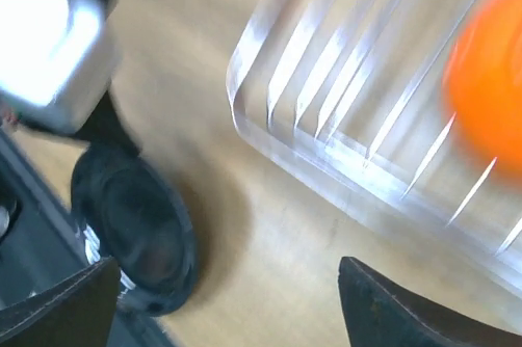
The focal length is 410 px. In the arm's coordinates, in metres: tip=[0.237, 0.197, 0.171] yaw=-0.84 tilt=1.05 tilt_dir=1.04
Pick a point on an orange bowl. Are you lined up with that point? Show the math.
Orange bowl: at (507, 80)
Going straight down, the gripper lands at: (341, 259)
Error right in the image ≈ 0.099 m
Error up in the image ≈ 0.080 m
Image right, in the arm's axes = (cos(yaw), sin(yaw)) = (cos(-0.84), sin(-0.84)) = (0.667, -0.745)
Image up, in the arm's axes = (-sin(yaw), cos(yaw)) = (0.745, 0.667)
Move = error right × image right + error up × image up = 0.099 × (0.667, -0.745) + 0.080 × (0.745, 0.667) = (0.126, -0.020) m
New position = tip + move = (0.237, 0.197) + (0.126, -0.020) = (0.363, 0.177) m
Length of the move = √(0.126² + (-0.020)²) = 0.128 m
Lined up (within 0.02 m)? 0.128 ≥ 0.02, so no
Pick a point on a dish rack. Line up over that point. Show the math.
Dish rack: at (335, 71)
Going straight down, the gripper lands at: (341, 259)
Error right in the image ≈ 0.002 m
Error up in the image ≈ 0.135 m
Image right, in the arm's axes = (cos(yaw), sin(yaw)) = (cos(-0.84), sin(-0.84)) = (0.667, -0.745)
Image up, in the arm's axes = (-sin(yaw), cos(yaw)) = (0.745, 0.667)
Move = error right × image right + error up × image up = 0.002 × (0.667, -0.745) + 0.135 × (0.745, 0.667) = (0.102, 0.089) m
New position = tip + move = (0.237, 0.197) + (0.102, 0.089) = (0.339, 0.286) m
Length of the move = √(0.102² + 0.089²) = 0.135 m
Lined up before moving (within 0.02 m)? 0.135 ≥ 0.02, so no
